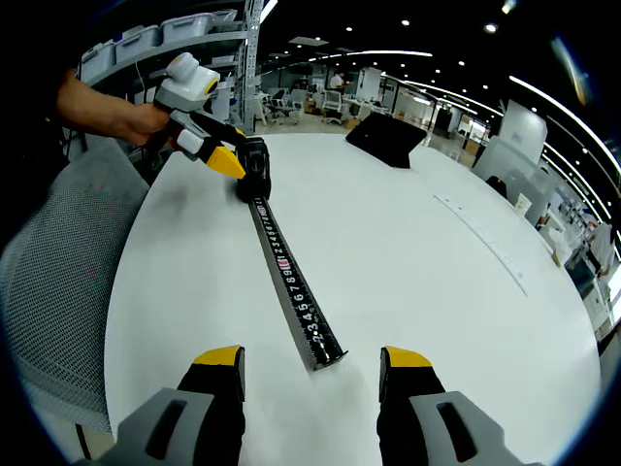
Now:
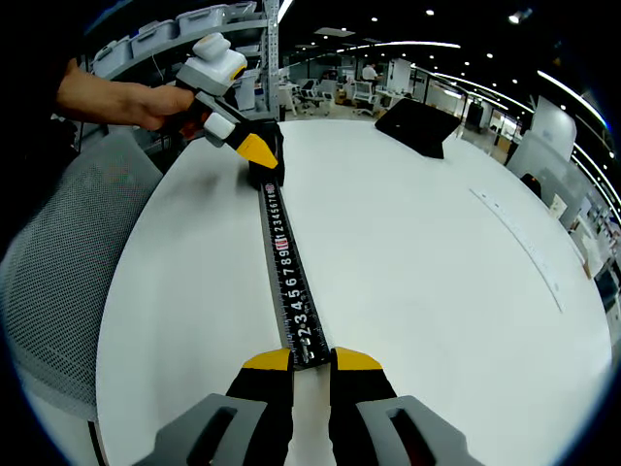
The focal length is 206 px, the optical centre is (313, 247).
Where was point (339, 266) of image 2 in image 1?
[323, 267]
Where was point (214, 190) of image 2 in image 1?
[201, 201]
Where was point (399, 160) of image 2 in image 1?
[369, 172]
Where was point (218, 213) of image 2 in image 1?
[210, 223]
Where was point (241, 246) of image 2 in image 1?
[236, 253]
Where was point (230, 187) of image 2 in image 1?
[217, 200]
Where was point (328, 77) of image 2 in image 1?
[299, 86]
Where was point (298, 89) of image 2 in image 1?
[268, 99]
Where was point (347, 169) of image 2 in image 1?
[323, 182]
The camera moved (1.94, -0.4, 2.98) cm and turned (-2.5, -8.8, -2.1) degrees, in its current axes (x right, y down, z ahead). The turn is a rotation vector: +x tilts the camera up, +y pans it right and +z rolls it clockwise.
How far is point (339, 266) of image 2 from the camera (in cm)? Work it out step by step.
Match in image 1: (323, 267)
Lens distortion: small
Corrected for the turn = (323, 267) rotated by (2.5, 8.8, 2.1) degrees = (355, 259)
Disparity in x = 355 - 339 = 16 px
Pixels from centre = 355 - 313 = 42 px
Depth = (focal length · move right - pixels from centre · move ahead) / disparity = (206 · 1.94 - 42 · 2.98) / 16 = (399.64 - 125.16) / 16 = 274.48 / 16 = 17.2 cm
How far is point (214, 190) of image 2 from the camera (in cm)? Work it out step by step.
Match in image 1: (201, 201)
Lens distortion: too large to triangulate
Depth ≈ 25.5 cm
